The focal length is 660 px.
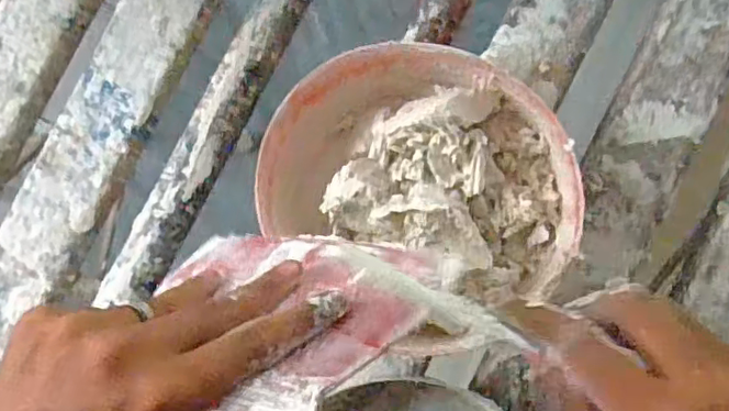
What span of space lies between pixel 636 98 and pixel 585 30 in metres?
0.064

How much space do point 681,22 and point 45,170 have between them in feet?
1.666

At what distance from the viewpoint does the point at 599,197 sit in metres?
0.486

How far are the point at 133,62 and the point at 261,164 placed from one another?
170mm

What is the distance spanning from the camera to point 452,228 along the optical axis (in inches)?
17.24

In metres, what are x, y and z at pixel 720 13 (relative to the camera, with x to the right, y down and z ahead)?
(0.265, -0.143, 0.489)

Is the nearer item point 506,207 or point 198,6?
point 506,207

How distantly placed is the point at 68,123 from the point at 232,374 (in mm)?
353

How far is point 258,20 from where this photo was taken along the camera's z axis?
521 millimetres

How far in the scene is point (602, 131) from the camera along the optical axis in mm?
494

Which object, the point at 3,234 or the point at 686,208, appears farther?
the point at 3,234

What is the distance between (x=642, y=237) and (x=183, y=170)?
0.352m

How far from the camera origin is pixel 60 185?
530 mm

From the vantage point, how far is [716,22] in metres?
0.488

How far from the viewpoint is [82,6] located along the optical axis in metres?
0.551

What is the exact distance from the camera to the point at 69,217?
0.527 metres

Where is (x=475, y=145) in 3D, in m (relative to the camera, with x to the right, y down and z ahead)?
(0.076, -0.041, 0.448)

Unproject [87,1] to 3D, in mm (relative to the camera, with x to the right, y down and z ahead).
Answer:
(-233, -171, 552)

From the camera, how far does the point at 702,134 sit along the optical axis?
1.590ft

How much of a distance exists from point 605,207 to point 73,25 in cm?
45.5
